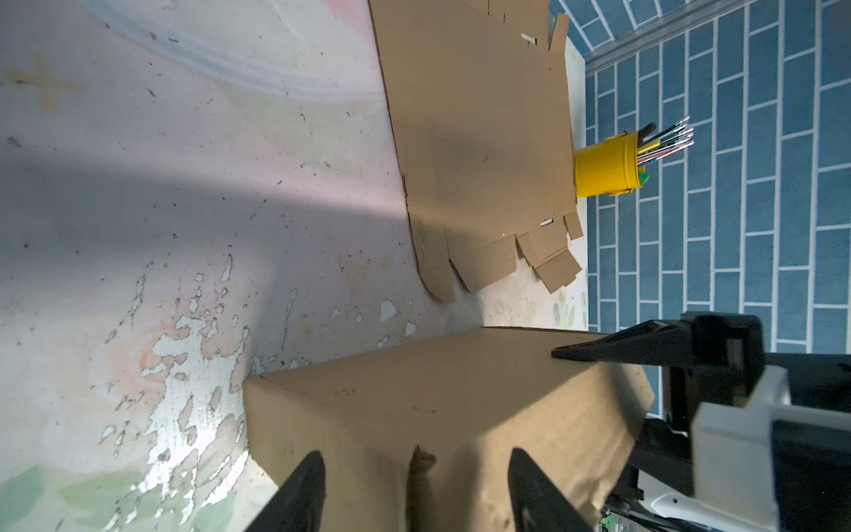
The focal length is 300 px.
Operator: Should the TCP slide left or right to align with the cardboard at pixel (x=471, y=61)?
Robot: right
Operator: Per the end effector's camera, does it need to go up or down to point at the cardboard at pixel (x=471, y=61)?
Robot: up
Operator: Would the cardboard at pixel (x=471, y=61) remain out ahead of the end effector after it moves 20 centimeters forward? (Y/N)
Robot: Y
